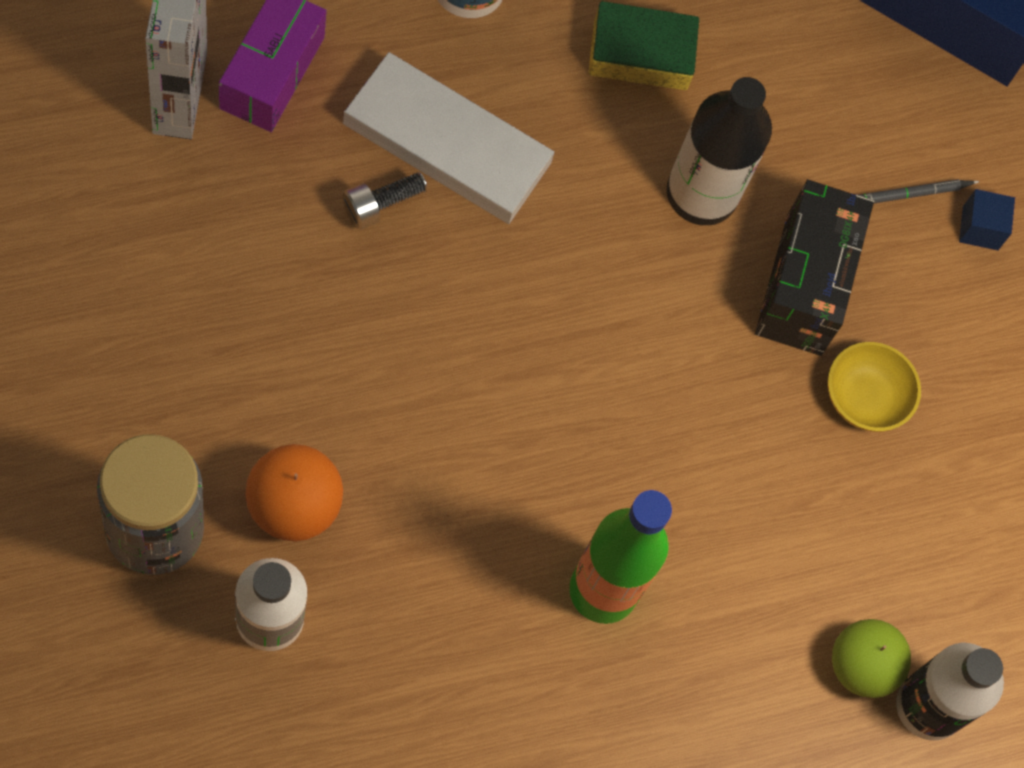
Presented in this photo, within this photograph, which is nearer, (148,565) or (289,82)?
(148,565)

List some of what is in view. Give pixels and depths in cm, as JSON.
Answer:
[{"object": "bottle", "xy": [950, 691], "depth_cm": 174.3}]

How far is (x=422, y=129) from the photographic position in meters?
1.961

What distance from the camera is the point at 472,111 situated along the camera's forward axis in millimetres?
1974

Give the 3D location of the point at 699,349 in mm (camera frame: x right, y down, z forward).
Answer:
(168, -31, 1945)

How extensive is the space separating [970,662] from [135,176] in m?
0.838

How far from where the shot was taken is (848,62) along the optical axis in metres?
2.069

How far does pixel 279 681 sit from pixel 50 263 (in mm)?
424

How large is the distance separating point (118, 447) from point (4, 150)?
371 millimetres

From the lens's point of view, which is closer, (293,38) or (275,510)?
(275,510)

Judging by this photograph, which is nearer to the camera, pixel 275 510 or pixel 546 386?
pixel 275 510

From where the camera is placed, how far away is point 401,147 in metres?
1.955

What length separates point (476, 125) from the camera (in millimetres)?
1969

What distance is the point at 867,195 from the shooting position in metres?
2.009

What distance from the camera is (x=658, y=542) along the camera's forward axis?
1693 millimetres

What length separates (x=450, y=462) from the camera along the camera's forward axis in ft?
6.165

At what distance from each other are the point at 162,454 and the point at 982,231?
784 mm

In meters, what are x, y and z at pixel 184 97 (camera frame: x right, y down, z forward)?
(-0.284, -0.249, 1.884)
